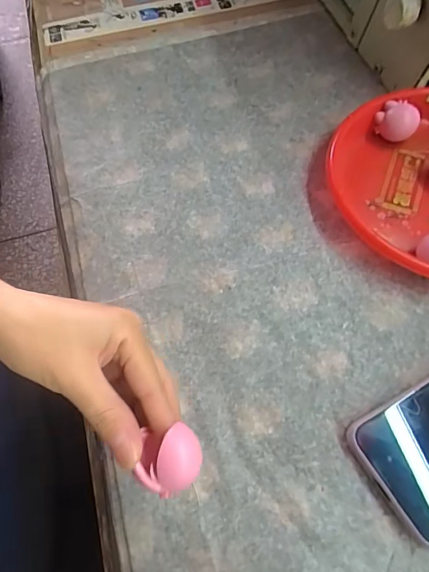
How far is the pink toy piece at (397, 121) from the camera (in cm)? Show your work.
Edge pixels: (373, 120), (420, 120)
Real size ≈ 4.0 cm
Apparent size = 420 - 373 = 47 px
Focal length ≈ 380 px
Depth = focal length × real size / apparent size = 380 × 4.0 / 47 = 32.3 cm
